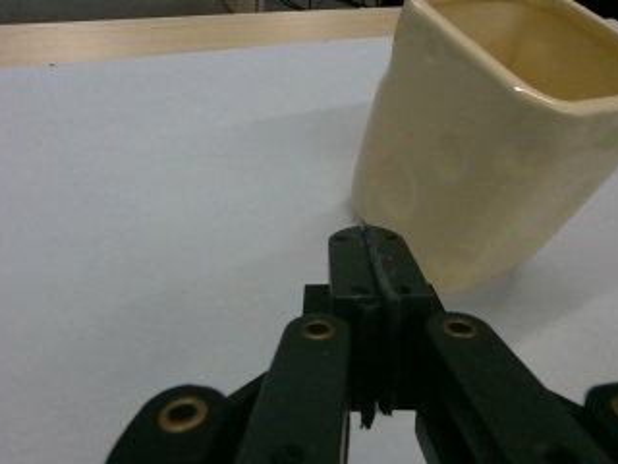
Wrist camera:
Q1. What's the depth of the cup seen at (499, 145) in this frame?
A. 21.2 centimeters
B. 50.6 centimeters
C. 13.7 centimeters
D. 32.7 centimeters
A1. C

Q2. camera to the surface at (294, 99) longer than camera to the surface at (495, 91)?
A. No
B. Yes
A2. B

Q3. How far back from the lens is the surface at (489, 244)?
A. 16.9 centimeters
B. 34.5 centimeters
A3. A

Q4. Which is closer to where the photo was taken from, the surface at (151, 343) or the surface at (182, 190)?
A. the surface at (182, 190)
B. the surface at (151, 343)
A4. B

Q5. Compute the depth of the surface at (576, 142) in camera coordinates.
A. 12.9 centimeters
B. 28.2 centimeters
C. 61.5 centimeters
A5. A

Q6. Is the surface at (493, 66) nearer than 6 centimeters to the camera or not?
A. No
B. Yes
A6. A

